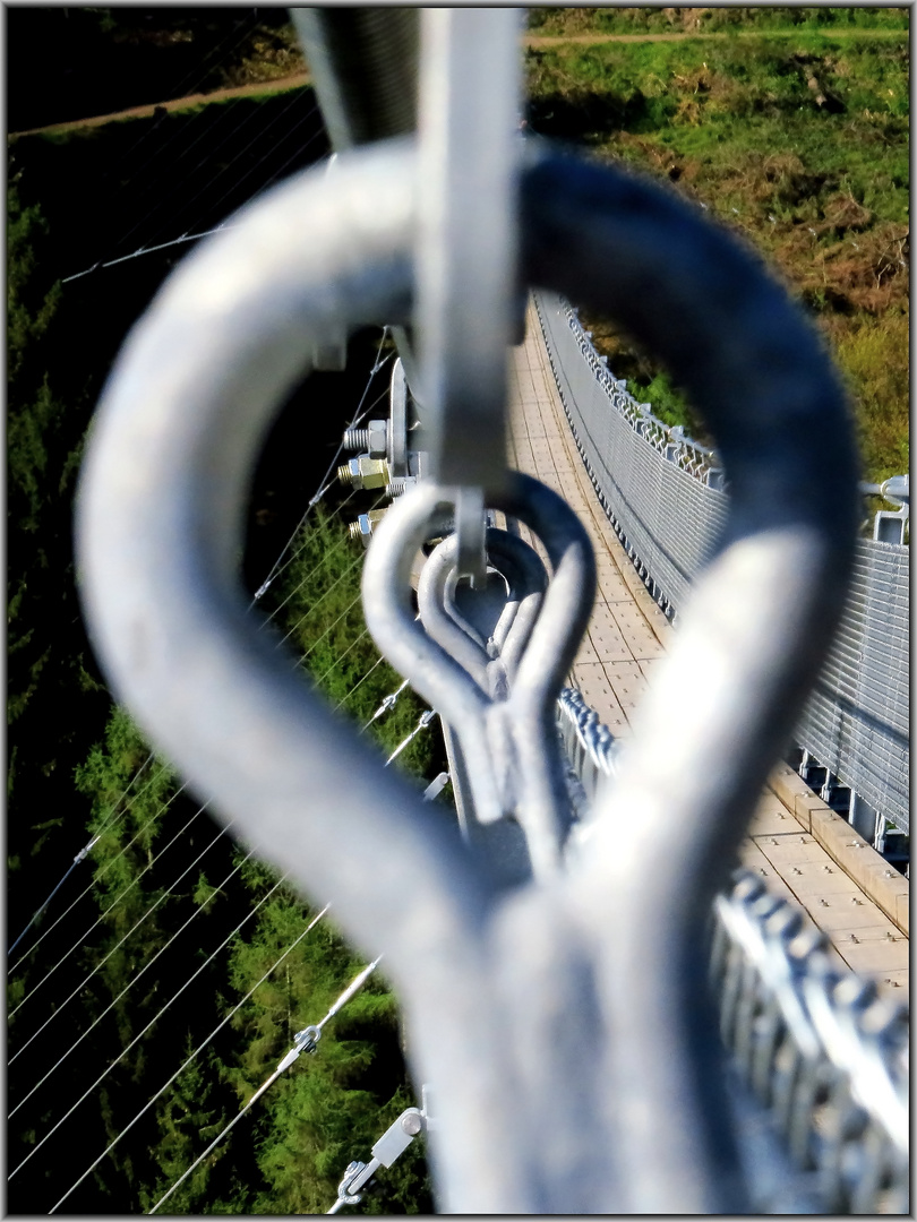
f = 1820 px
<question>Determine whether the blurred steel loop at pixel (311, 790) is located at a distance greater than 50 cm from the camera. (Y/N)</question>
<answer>N.</answer>
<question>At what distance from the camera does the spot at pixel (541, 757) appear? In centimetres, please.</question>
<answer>Its depth is about 24.6 cm.</answer>
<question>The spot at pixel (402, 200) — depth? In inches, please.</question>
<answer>9.1 in or so.</answer>
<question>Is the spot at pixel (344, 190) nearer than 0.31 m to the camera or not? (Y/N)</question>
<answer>Y.</answer>
